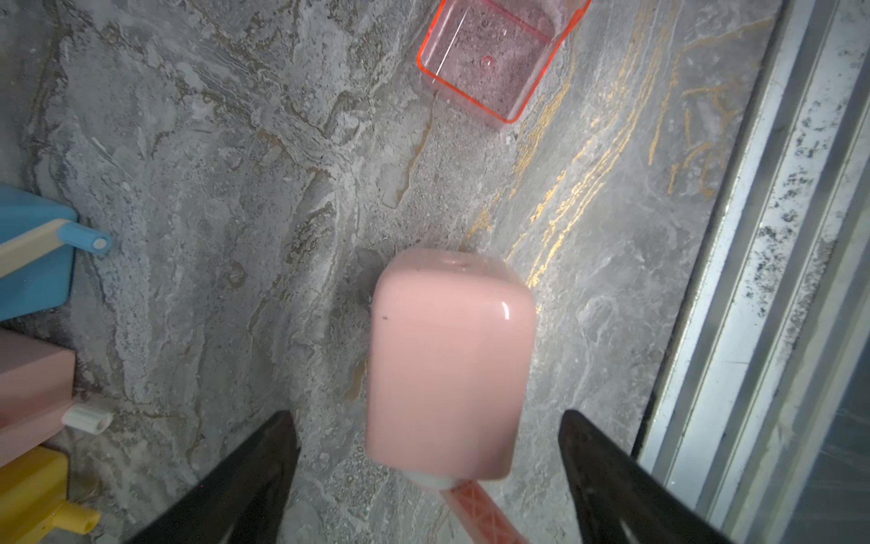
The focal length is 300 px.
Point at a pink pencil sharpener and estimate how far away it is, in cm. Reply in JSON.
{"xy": [454, 304], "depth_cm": 9.1}
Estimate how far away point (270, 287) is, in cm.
17.7
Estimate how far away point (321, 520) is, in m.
0.199
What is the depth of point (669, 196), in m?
0.160
